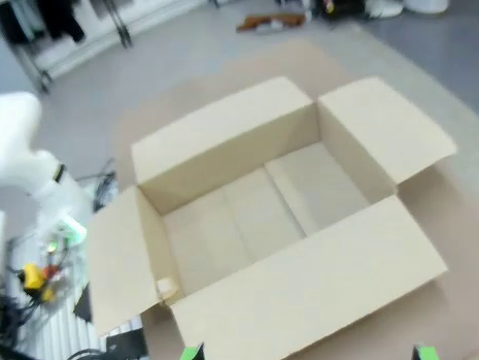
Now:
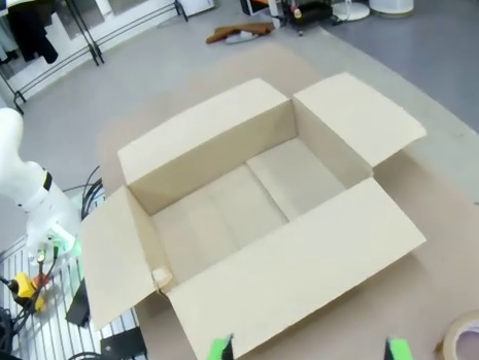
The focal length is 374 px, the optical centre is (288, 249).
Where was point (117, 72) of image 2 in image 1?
[145, 57]
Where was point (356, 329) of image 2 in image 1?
[367, 356]
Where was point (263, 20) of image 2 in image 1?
[294, 11]
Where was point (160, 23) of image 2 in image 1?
[190, 8]
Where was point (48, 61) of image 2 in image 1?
[76, 42]
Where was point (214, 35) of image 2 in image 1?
[244, 23]
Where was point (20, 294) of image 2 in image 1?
[28, 285]
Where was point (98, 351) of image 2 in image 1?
[103, 349]
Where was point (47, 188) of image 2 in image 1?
[58, 180]
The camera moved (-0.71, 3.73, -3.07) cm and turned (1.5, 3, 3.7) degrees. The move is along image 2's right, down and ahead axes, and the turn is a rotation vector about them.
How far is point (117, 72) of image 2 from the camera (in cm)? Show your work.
Same point in image 1: (145, 57)
Lens distortion: too large to triangulate
Depth ~ 299.7 cm
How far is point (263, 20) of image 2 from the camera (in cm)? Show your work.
Same point in image 1: (294, 11)
Lens distortion: too large to triangulate
Depth ~ 299.1 cm
